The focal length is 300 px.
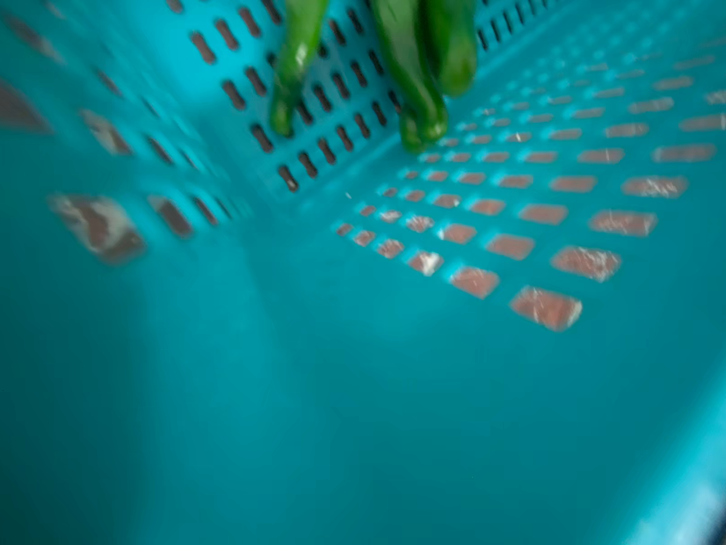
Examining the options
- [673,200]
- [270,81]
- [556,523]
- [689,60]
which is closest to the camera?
[556,523]

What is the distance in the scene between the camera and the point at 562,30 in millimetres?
142

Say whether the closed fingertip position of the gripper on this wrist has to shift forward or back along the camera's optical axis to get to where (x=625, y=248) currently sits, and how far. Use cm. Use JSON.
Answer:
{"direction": "back", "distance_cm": 4.7}

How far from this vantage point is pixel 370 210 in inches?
3.70

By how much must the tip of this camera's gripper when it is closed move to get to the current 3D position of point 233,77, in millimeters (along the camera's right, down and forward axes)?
(-42, -111, 6)

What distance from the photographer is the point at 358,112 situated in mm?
119

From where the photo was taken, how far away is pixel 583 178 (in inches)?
2.50

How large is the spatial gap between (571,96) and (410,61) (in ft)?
0.165

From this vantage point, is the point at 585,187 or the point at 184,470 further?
the point at 585,187

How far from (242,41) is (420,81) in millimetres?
61

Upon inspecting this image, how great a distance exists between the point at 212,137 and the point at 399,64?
6.6cm

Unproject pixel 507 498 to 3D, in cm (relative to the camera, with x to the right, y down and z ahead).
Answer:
(1.4, 2.1, 3.0)

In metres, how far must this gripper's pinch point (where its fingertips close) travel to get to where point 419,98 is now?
0.108

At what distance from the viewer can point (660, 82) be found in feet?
0.255

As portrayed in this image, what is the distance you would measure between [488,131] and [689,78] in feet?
0.149

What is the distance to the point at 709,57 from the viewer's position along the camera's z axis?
0.077 m

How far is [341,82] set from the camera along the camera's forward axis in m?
0.115

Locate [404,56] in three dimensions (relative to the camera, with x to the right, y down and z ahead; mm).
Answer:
(14, -67, 101)

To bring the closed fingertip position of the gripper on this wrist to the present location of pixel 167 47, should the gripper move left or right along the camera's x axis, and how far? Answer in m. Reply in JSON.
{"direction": "left", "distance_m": 0.059}

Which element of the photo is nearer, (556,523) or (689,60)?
(556,523)

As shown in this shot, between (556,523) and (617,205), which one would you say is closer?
(556,523)

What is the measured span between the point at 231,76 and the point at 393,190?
0.213 feet

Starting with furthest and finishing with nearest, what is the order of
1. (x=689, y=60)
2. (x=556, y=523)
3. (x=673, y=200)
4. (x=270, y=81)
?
(x=270, y=81) > (x=689, y=60) > (x=673, y=200) > (x=556, y=523)

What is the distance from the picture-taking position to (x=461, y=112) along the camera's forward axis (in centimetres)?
12.4

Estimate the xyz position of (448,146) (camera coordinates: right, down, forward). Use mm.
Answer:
(30, -41, 106)

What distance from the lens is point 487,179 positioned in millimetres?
79
